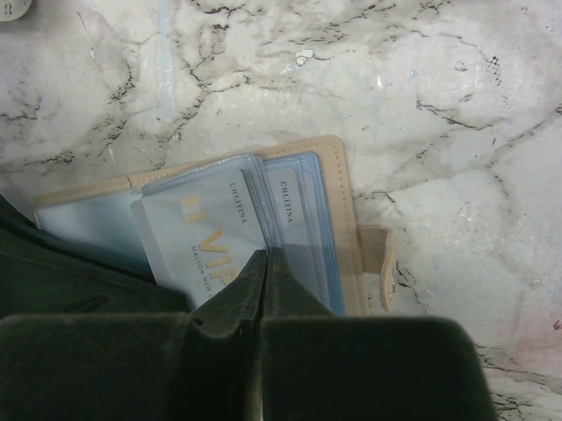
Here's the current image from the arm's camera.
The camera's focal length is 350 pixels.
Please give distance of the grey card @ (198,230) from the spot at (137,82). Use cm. 7.4 centimeters
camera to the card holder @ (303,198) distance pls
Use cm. 14.7 centimeters
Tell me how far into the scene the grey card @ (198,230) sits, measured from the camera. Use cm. 15.6 centimeters
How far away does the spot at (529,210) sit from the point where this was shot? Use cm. 13.7 centimeters
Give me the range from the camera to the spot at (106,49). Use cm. 15.6 centimeters
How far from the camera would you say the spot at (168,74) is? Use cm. 15.3 centimeters
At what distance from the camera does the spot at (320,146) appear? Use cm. 14.7 centimeters
